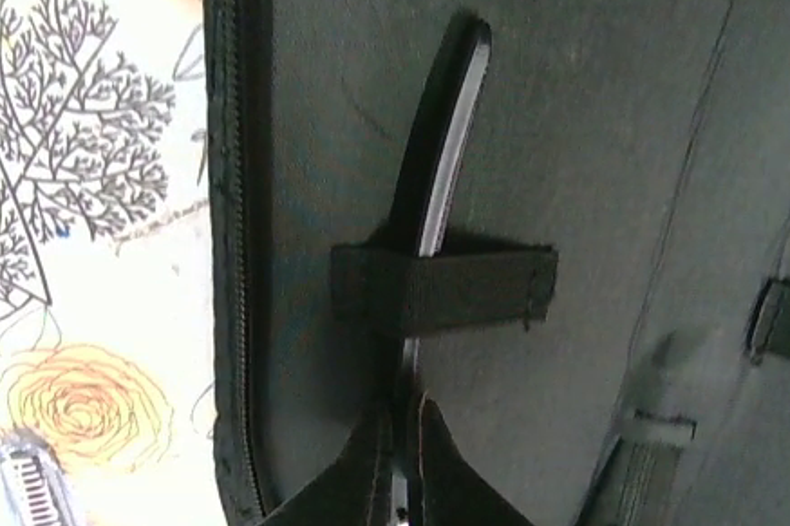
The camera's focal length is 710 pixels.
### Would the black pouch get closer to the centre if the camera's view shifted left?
no

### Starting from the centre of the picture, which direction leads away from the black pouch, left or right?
left

